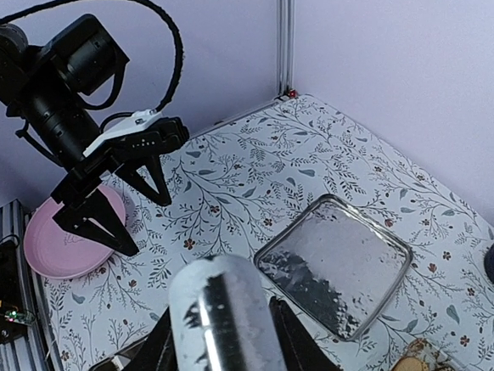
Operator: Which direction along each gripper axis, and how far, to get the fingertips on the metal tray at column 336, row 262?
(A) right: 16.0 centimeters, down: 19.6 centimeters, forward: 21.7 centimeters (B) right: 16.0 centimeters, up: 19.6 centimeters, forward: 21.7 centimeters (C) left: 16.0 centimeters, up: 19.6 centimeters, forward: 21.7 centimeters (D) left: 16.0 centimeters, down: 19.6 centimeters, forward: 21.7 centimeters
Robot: (A)
